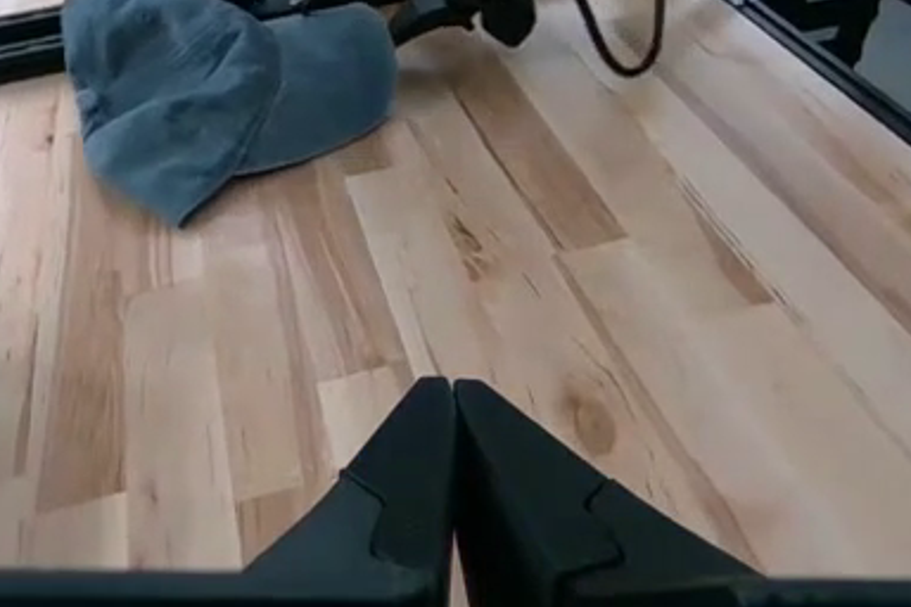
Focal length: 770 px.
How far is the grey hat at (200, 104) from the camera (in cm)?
49.3
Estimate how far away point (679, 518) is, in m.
0.30
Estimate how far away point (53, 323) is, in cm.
40.1
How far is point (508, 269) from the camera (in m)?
0.40
